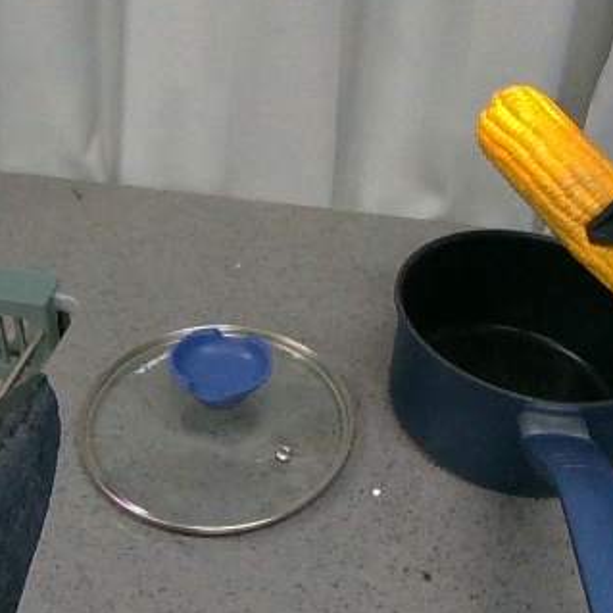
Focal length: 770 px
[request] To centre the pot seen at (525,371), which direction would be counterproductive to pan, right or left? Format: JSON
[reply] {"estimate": "left"}
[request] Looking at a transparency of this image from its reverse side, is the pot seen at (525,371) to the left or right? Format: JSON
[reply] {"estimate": "left"}
